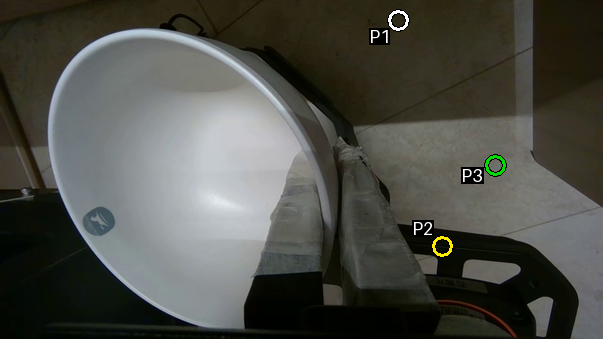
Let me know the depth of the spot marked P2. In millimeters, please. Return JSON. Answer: {"estimate_mm": 210}
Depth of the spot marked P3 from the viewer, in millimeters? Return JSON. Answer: {"estimate_mm": 596}
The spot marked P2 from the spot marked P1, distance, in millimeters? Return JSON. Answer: {"estimate_mm": 488}
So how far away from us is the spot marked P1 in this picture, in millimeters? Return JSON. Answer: {"estimate_mm": 559}
